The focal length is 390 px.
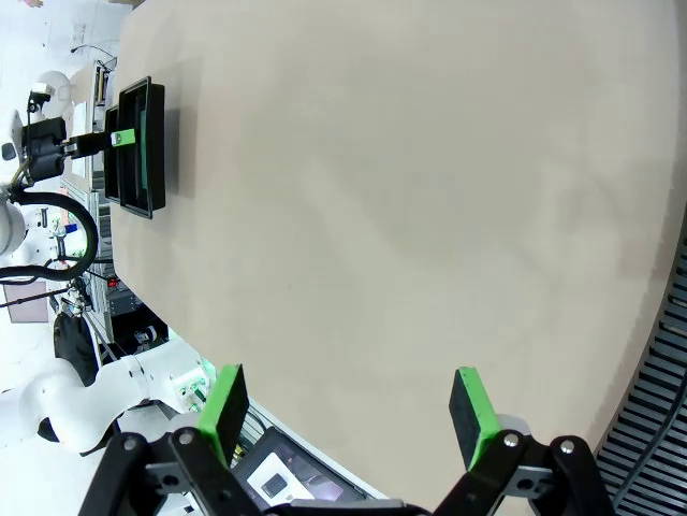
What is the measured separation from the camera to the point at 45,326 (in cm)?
235.3

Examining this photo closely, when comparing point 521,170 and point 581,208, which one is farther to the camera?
point 521,170

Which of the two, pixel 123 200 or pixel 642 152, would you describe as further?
pixel 123 200

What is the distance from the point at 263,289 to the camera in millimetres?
413

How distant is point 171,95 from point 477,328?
1.693ft

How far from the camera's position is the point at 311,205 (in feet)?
1.125

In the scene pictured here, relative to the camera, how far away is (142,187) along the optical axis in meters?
0.531

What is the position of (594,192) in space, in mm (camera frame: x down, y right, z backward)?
(-44, 150, -191)

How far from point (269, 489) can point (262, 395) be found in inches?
11.45

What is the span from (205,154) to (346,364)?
0.308 metres

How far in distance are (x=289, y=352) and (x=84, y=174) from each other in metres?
1.597

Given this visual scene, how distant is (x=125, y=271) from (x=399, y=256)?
69.0 cm

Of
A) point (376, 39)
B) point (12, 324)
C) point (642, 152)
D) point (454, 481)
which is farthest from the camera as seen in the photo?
point (12, 324)

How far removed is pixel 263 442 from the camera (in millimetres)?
685

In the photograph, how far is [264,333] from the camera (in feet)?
1.406

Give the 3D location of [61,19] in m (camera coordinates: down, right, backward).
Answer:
(-1.988, -2.253, -1.991)

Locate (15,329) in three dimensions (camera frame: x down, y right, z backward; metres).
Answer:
(0.472, -2.501, -2.142)

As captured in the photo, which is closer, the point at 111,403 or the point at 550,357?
the point at 550,357

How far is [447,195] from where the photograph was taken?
257mm

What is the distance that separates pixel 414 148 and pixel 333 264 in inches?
4.99

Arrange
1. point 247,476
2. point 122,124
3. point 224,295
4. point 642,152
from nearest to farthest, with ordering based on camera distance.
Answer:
point 642,152 < point 224,295 < point 122,124 < point 247,476

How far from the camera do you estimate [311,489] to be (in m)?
0.596

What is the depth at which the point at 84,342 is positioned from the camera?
1571 millimetres
